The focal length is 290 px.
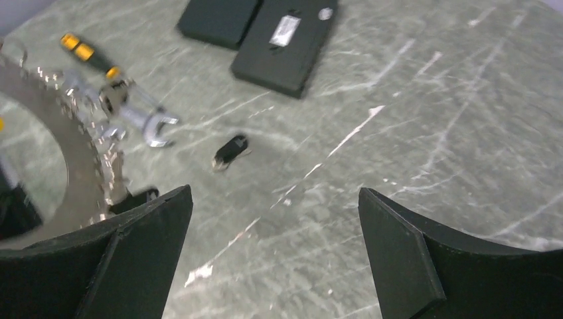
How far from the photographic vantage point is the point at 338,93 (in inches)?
15.22

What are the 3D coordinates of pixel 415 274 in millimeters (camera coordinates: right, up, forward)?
(38, -34, 84)

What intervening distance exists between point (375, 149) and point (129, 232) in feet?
1.039

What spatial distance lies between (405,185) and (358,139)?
0.079m

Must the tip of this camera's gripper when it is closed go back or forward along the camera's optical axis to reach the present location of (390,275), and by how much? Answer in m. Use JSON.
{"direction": "back", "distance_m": 0.045}

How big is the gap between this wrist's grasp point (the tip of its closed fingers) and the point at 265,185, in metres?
0.213

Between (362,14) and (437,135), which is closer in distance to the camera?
(437,135)

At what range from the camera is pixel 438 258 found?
72mm

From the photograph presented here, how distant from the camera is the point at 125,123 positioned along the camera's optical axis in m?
0.400

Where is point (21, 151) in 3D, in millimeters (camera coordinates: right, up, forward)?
(-377, 10, 405)

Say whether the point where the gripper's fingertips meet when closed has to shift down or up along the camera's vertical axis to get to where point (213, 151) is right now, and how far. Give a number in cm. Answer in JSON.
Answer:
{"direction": "up", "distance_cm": 2.7}

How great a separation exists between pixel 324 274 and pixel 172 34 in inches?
15.91

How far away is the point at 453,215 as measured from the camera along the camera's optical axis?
331 millimetres

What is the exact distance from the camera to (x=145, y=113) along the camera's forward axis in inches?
15.71

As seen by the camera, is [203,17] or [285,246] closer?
[285,246]

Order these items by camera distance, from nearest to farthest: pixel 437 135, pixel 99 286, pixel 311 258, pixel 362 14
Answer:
pixel 99 286 → pixel 311 258 → pixel 437 135 → pixel 362 14

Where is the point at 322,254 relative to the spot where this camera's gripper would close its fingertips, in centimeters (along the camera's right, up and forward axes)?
(4.8, -9.2, 18.3)

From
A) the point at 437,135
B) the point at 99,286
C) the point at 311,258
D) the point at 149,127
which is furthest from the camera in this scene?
the point at 149,127

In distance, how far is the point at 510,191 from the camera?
0.334 metres

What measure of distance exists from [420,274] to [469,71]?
0.390 meters

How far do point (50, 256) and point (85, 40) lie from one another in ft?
1.689

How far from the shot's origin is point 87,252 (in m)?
0.072

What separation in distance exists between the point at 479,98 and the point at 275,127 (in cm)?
26.5

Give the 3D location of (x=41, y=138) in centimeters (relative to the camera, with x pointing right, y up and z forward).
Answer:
(-35.1, 2.8, 40.8)

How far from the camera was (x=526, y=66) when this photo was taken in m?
0.374

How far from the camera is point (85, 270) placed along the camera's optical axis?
7.0cm
